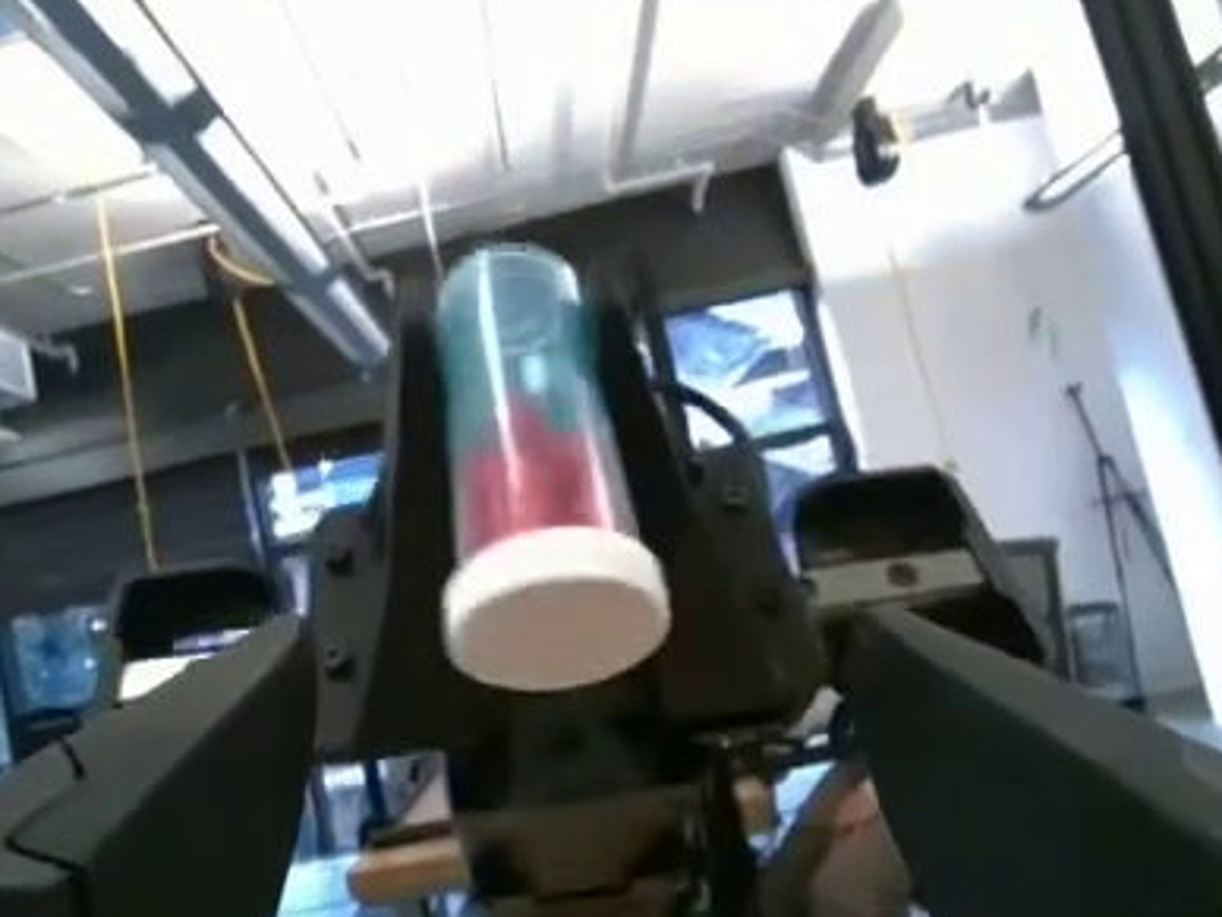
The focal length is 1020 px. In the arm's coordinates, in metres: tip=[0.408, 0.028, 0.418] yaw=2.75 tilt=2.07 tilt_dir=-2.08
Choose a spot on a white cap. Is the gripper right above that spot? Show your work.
White cap: at (555, 603)
Where the gripper would land: (580, 658)
Gap right in the picture ≈ -0.001 m
Gap up in the picture ≈ 0.007 m
Picture right, in the arm's axes = (cos(yaw), sin(yaw)) = (cos(2.75), sin(2.75)) = (-0.924, 0.382)
Picture up, in the arm's axes = (-sin(yaw), cos(yaw)) = (-0.382, -0.924)
Move = gap right × picture right + gap up × picture up = -0.001 × (-0.924, 0.382) + 0.007 × (-0.382, -0.924) = (-0.002, -0.007) m
Target = tip + move = (0.408, 0.028) + (-0.002, -0.007) = (0.406, 0.021) m
Length of the move = √((-0.002)² + (-0.007)²) = 0.007 m
Lined up (within 0.02 m)? 0.007 < 0.02, so yes
